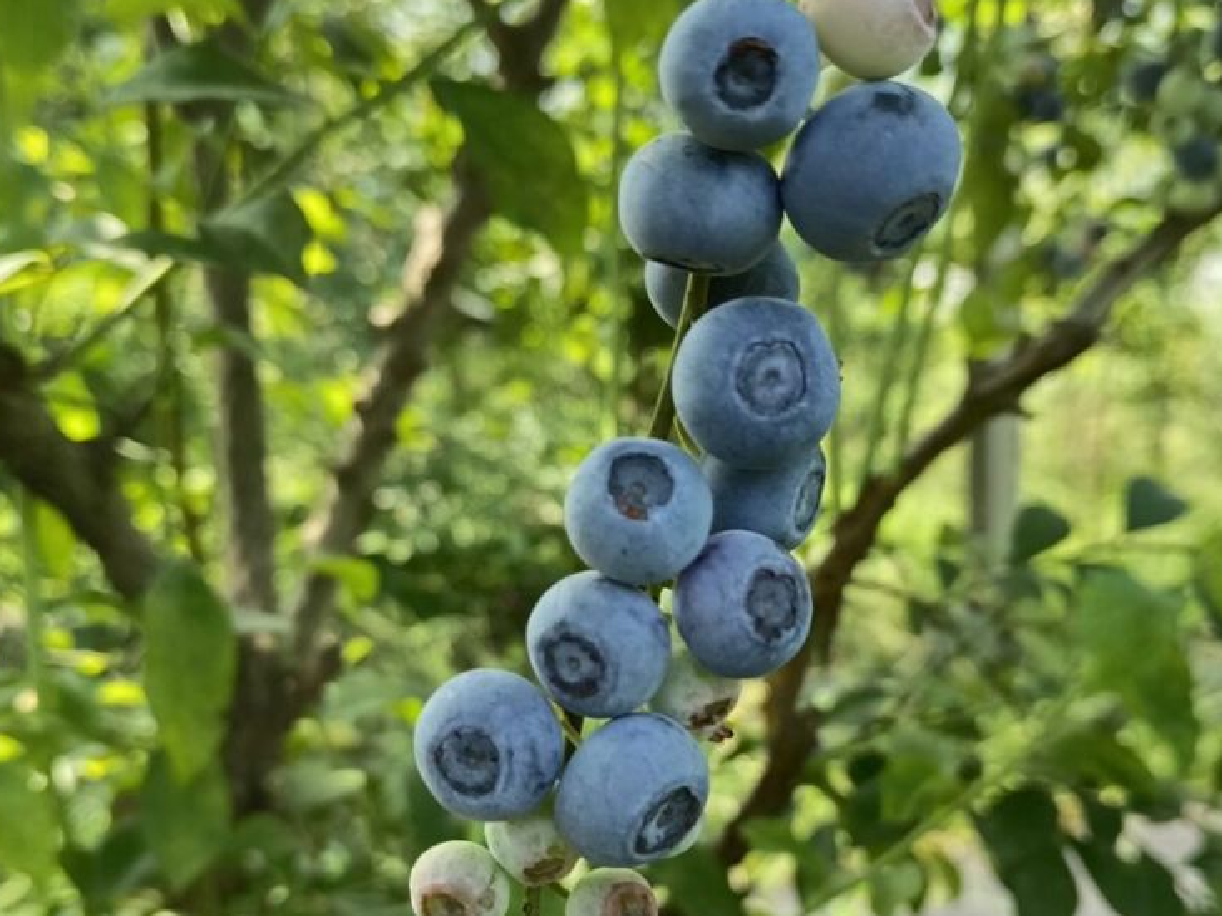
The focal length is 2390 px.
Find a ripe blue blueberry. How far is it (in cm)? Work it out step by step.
Position in the image: (872, 172)
Edge pixels: (808, 243), (938, 100)
Size in the image = √((938 - 808)² + (243 - 100)²) = 193 px
Real size ≈ 1.8 cm
Depth = focal length · real size / size in the image = 2390 · 1.8 / 193 = 22.3 cm
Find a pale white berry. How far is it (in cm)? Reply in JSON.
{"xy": [870, 4], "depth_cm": 22.1}
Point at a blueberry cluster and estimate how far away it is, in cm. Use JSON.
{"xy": [697, 547], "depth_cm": 21.6}
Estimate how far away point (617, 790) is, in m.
0.212
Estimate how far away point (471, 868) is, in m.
0.224
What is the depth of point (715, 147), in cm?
21.8
